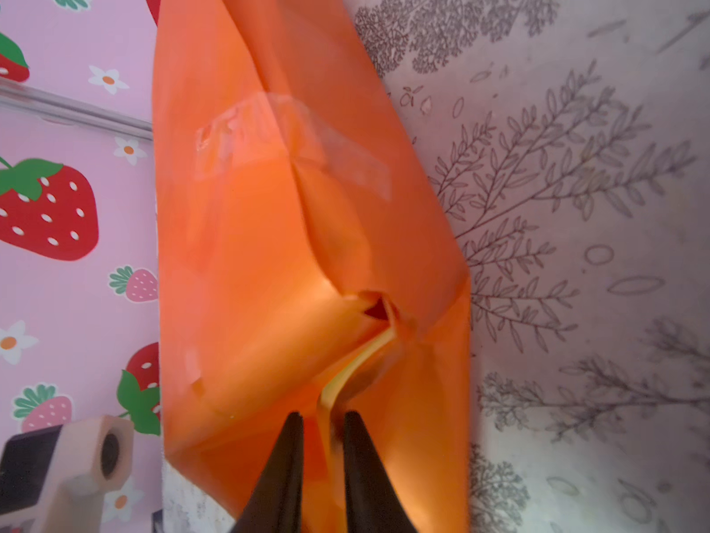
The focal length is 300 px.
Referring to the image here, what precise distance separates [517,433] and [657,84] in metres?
0.109

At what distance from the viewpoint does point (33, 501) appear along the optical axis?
11.3 centimetres

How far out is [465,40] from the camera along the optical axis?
130 millimetres

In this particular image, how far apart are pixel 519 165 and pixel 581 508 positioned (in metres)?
0.106

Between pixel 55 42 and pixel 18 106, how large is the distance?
0.158 meters

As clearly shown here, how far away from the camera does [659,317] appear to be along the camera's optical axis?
3.62 inches

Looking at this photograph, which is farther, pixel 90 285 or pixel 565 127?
pixel 90 285

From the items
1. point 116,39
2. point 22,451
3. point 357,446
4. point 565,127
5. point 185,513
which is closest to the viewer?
point 357,446

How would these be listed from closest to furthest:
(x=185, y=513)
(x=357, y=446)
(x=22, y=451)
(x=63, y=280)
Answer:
(x=357, y=446)
(x=22, y=451)
(x=185, y=513)
(x=63, y=280)

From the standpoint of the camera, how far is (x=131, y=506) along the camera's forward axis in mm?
501

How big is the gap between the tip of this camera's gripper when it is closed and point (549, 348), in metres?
0.079

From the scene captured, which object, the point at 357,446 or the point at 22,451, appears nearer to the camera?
the point at 357,446

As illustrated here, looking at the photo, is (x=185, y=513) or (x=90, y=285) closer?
(x=185, y=513)

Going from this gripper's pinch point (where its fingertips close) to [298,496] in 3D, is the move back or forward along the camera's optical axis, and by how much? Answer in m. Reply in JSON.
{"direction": "back", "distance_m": 0.022}

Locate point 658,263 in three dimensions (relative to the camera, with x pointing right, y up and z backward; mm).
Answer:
(83, 1, -92)

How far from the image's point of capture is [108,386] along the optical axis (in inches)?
19.98

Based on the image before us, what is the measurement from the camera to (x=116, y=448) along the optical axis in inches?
5.32

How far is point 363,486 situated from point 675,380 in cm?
8.8

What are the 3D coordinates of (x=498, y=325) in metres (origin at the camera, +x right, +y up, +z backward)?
(0.053, -0.021, -0.120)

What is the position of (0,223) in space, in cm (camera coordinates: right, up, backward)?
(-60.5, 6.8, -44.2)

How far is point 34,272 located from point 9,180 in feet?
0.524

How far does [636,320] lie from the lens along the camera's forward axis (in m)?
0.095

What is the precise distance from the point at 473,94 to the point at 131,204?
706 mm

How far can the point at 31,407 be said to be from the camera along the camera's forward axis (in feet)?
1.416

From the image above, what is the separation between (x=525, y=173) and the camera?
0.114 metres

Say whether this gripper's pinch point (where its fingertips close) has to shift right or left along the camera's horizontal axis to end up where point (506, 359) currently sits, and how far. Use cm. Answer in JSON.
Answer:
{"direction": "right", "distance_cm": 6.5}

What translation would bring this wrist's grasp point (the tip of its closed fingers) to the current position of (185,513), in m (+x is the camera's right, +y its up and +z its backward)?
(-0.227, -0.270, -0.299)
